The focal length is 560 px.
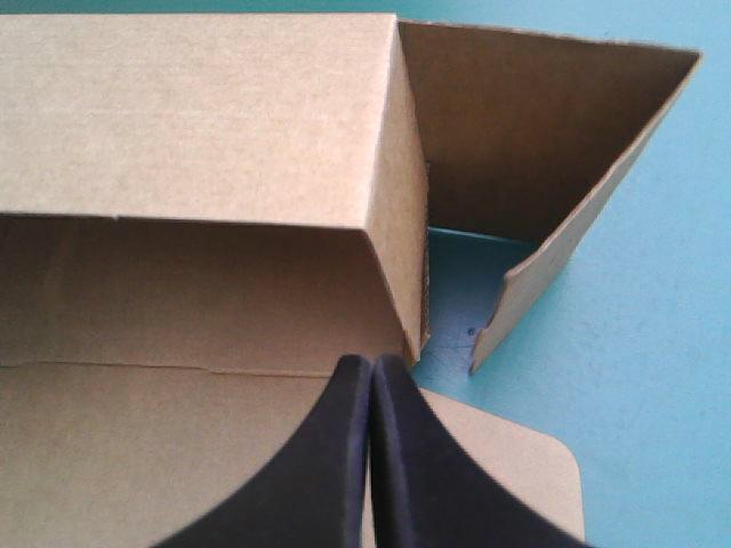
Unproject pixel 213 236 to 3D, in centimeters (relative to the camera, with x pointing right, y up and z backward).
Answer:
(-9.9, 0.7, -36.9)

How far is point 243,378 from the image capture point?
328 millimetres

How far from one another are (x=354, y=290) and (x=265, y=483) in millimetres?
273

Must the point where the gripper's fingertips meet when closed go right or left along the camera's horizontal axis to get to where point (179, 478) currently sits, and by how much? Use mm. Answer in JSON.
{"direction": "left", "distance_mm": 101}

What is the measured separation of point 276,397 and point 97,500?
10.8 centimetres

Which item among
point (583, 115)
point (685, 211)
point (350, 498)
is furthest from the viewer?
point (685, 211)

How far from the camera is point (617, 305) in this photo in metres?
0.33

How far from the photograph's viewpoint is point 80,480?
31.3 cm

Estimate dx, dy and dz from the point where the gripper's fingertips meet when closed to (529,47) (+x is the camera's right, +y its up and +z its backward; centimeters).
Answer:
(6.2, 11.0, -9.7)

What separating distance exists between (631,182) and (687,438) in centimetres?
15.7

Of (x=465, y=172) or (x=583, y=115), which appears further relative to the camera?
(x=465, y=172)

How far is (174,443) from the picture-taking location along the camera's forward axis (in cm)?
31.6

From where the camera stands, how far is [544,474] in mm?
300

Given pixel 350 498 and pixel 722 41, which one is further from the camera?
pixel 722 41

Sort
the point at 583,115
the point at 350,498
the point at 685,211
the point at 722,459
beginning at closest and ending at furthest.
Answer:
1. the point at 350,498
2. the point at 583,115
3. the point at 722,459
4. the point at 685,211

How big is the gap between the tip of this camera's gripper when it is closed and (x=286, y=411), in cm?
20.9

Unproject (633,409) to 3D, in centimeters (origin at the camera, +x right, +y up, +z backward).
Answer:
(14.6, -8.8, -30.9)

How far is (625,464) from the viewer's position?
29.8cm

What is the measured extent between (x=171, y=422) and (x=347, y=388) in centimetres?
25.6

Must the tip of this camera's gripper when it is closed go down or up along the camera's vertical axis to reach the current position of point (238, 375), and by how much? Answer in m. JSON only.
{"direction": "down", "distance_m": 0.042}

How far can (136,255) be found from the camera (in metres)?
0.37

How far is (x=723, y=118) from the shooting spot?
375 mm

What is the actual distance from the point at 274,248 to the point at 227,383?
88mm

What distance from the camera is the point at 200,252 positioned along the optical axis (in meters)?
0.36

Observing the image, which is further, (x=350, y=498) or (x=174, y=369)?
(x=174, y=369)

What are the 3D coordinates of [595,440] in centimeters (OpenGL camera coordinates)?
(12.4, -10.3, -30.5)
